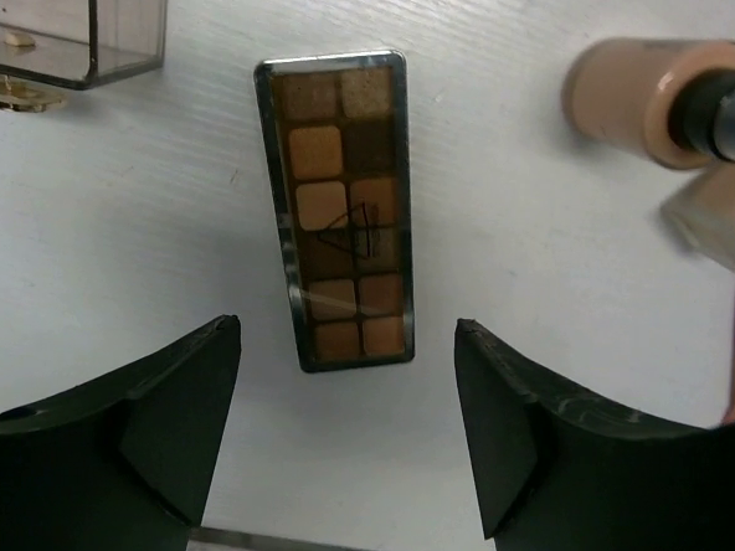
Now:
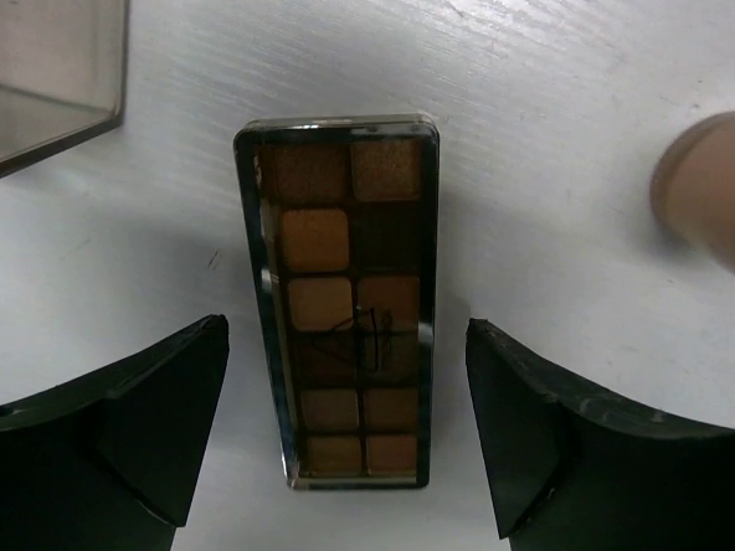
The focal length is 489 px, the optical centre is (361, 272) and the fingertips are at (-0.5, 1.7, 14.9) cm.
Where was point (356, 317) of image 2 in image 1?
[349, 212]
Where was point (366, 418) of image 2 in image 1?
[362, 305]
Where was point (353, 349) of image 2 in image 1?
[349, 240]
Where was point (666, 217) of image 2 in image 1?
[573, 119]
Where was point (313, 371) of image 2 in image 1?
[318, 266]
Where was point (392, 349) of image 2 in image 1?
[380, 237]
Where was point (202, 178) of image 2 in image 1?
[226, 108]
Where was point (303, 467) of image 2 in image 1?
[312, 353]
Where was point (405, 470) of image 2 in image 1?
[395, 350]
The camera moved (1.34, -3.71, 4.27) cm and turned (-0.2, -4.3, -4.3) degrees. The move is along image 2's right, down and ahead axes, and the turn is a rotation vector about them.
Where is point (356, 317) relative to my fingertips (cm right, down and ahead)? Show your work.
Match in image 1: (349, 212)
Lens distortion: small
With the camera's turn undone = (349, 212) rotated by (0.2, 4.3, 4.3) degrees = (390, 211)
Parallax in y = 211 − 317 = -106 px
Pixels from centre = 211 − 272 = -61 px
Depth = (focal length × move down − pixels from centre × move ahead) ÷ parallax = (489 × (-3.71) − (-61) × 4.27) ÷ (-106) = (-1814.19 − (-260.47)) ÷ (-106) = -1553.72 ÷ (-106) = 14.7 cm
Right of the camera = (x − centre x) × depth ÷ focal length = (356 − 361) × 14.7 ÷ 489 = -0.2 cm
Down from the camera = (y − centre y) × depth ÷ focal length = (317 − 272) × 14.7 ÷ 489 = 1.4 cm
Offset = (right, down, depth) − fingertips = (-0.2, 1.4, 14.7) − (-0.5, 1.7, 14.9) = (0.3, -0.3, -0.2) cm
Would the fingertips close on that exact spot? yes
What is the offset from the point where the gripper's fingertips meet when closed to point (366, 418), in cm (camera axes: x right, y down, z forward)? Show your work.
Match in image 1: (362, 305)
Lens distortion: small
With the camera's turn undone = (362, 305) rotated by (0.2, 4.3, 4.3) degrees = (396, 305)
Parallax in y = 305 − 418 = -113 px
Pixels from centre = 305 − 272 = 33 px
Depth = (focal length × move down − pixels from centre × move ahead) ÷ parallax = (489 × (-3.71) − 33 × 4.27) ÷ (-113) = (-1814.19 − 140.91) ÷ (-113) = -1955.1 ÷ (-113) = 17.3 cm
Right of the camera = (x − centre x) × depth ÷ focal length = (366 − 361) × 17.3 ÷ 489 = 0.2 cm
Down from the camera = (y − centre y) × depth ÷ focal length = (418 − 272) × 17.3 ÷ 489 = 5.2 cm
Offset = (right, down, depth) − fingertips = (0.2, 5.2, 17.3) − (-0.5, 1.7, 14.9) = (0.7, 3.5, 2.4) cm
Would the fingertips close on that exact spot? no
